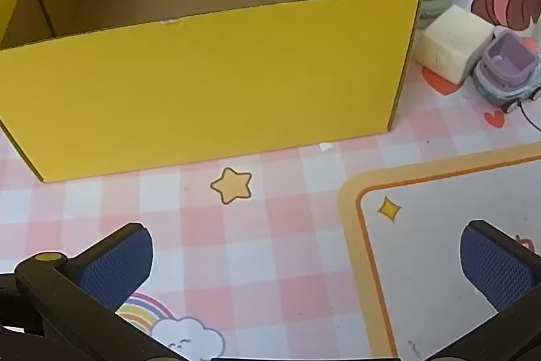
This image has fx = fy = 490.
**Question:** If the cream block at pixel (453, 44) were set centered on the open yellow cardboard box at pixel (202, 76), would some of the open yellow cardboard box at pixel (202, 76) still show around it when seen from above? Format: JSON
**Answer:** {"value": "yes"}

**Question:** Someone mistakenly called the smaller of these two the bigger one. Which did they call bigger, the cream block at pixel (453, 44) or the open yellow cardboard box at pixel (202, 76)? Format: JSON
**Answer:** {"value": "the cream block"}

